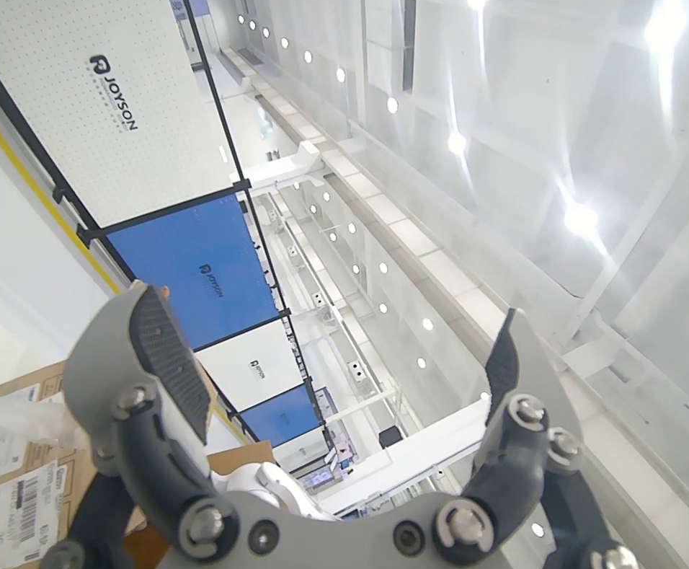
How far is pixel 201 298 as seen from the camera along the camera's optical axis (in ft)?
9.934

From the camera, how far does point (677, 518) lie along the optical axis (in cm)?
509.6

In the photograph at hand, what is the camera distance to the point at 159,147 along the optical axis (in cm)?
213.0

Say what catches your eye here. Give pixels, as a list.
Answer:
- ceiling lights (581,217)

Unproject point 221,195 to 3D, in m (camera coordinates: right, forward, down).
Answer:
(-0.896, 2.506, -0.650)

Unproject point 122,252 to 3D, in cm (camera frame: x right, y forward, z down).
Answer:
(-162.4, 245.8, -24.0)

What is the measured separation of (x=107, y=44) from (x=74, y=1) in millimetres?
212

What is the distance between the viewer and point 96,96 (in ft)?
5.990

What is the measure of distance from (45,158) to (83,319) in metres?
0.959

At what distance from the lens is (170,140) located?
6.996 feet

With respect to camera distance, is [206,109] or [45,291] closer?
[45,291]

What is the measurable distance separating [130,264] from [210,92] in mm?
1370

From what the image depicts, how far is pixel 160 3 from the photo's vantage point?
1.702 meters

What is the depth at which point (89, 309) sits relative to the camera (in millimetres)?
2004

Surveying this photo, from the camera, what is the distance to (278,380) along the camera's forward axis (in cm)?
429.2

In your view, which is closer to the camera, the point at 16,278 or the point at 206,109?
the point at 16,278

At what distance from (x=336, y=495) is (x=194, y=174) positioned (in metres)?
6.802
